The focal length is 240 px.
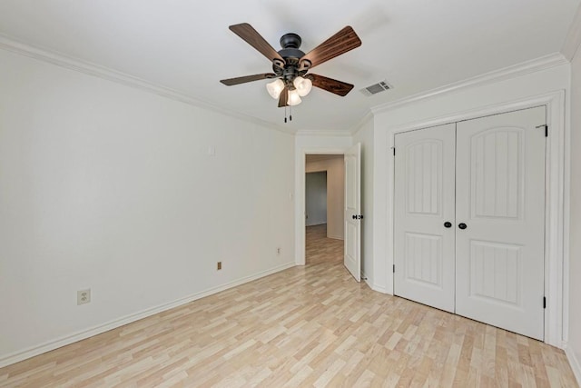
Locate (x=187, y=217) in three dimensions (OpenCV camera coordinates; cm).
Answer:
(-121, 28, 281)

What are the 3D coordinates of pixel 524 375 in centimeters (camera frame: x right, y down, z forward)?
(162, 126, 166)

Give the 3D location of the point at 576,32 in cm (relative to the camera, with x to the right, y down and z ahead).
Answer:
(190, -107, 159)

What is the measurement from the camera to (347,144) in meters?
4.16

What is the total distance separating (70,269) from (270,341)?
1809mm

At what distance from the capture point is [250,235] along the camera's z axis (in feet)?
11.5

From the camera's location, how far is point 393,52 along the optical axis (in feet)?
6.15

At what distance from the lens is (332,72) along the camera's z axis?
7.12 feet

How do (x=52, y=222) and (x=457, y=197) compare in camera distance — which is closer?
(x=52, y=222)

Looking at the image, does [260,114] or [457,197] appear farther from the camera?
[260,114]

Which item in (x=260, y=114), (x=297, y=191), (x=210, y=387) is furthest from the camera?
(x=297, y=191)

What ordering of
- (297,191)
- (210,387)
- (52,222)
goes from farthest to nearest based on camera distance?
(297,191) → (52,222) → (210,387)

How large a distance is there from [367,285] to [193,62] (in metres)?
3.25

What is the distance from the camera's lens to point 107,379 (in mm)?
1645

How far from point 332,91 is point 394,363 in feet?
7.03

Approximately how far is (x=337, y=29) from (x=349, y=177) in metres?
2.41

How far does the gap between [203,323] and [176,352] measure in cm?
43

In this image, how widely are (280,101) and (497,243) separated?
7.83 feet

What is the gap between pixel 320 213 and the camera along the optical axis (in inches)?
380

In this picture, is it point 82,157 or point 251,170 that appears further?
point 251,170

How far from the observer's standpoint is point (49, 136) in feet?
6.37

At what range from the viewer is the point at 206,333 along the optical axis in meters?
2.19

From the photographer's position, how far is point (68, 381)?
163cm
